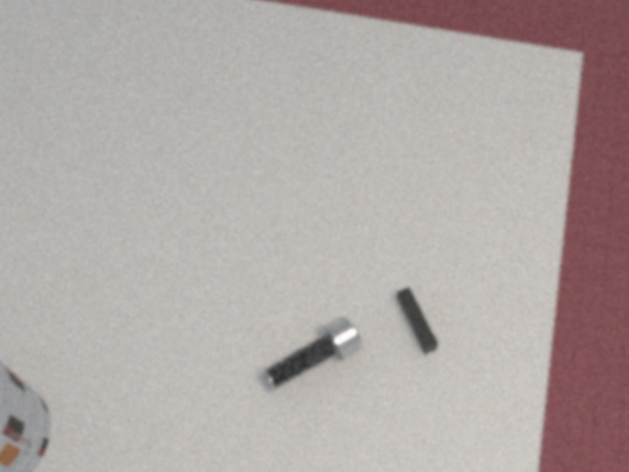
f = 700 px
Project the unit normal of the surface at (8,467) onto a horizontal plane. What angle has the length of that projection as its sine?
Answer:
Approximately 89 degrees.
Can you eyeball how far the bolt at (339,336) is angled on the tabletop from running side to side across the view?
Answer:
Approximately 30 degrees.
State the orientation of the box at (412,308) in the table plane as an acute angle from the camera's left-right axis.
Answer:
Approximately 69 degrees.
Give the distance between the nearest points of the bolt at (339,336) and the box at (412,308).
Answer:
Approximately 44 mm.
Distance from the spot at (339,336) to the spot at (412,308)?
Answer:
Approximately 67 mm.
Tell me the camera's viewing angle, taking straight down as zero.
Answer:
Approximately 32 degrees.
